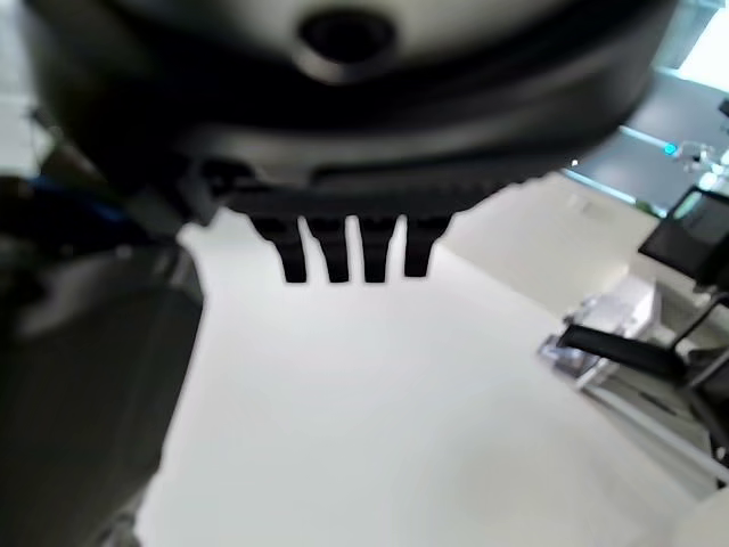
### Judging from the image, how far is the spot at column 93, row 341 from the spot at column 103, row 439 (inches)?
0.9

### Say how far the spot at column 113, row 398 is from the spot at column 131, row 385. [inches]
0.2

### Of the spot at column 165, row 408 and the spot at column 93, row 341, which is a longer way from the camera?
spot at column 165, row 408

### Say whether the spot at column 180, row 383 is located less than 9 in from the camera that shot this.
Yes.

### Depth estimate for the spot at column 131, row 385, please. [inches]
3.2

